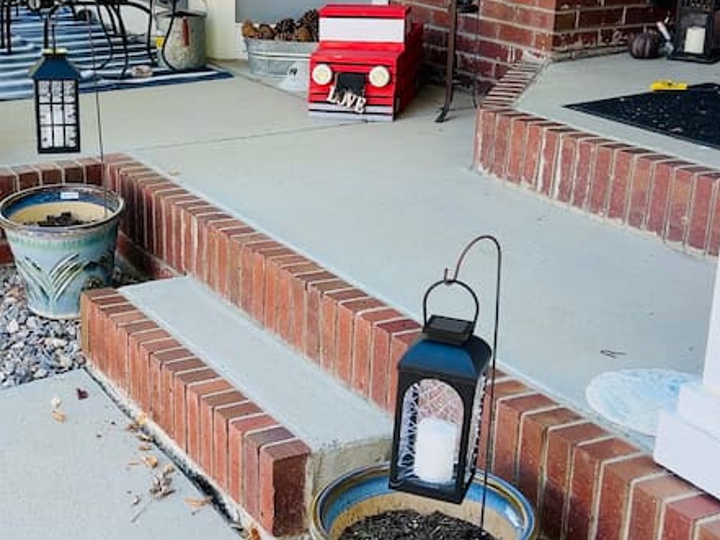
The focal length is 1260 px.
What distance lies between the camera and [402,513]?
2.10 m

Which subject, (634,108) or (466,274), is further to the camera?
(634,108)

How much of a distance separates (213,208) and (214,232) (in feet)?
0.64

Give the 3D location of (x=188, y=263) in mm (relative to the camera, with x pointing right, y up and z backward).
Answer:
(-441, 17, -3220)

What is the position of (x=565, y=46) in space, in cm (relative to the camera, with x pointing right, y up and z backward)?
(70, 76, -431)

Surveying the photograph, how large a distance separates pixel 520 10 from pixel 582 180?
49.9 inches

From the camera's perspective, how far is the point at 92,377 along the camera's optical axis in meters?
3.02

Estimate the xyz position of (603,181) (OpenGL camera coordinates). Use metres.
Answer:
(0.61, 0.22, -3.22)

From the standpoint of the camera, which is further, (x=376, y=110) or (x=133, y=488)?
(x=376, y=110)

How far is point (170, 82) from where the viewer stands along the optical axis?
4948 mm

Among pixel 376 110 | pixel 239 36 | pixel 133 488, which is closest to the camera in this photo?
pixel 133 488

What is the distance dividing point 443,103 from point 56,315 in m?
1.74

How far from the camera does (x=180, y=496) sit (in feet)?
8.16

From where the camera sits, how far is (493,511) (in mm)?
2032

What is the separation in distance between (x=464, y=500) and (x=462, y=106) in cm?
264

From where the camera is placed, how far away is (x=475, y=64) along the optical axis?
4604 millimetres

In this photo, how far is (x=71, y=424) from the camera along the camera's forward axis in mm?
2778

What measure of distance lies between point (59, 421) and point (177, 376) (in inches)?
14.8

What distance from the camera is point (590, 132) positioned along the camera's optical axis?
133 inches

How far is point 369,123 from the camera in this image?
4222 millimetres

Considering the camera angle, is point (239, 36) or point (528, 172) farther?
point (239, 36)

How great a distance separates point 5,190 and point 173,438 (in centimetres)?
121

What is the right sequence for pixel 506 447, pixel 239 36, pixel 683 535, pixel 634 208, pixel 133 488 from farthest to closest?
1. pixel 239 36
2. pixel 634 208
3. pixel 133 488
4. pixel 506 447
5. pixel 683 535
